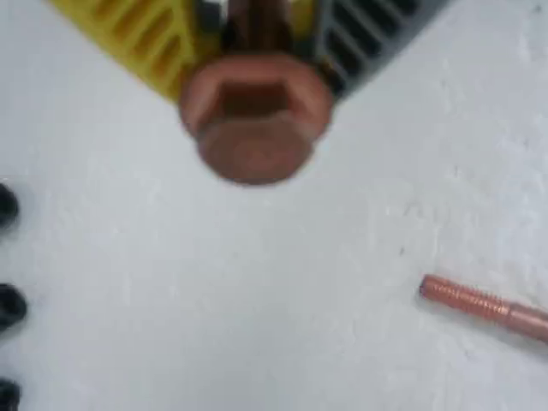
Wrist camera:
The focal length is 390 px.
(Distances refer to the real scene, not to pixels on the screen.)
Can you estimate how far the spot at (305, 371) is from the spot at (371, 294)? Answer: Approximately 7.8 cm.
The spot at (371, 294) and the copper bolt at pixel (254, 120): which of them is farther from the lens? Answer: I think the spot at (371, 294).
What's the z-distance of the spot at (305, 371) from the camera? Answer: 28.7 cm from the camera.
